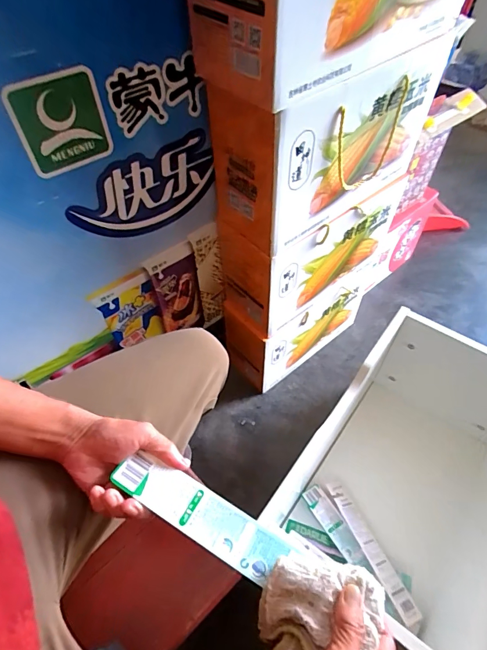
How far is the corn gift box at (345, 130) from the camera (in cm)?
59.0
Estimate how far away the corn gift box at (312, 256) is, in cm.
76.3
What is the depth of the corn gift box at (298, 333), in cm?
93.4
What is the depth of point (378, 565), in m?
0.671
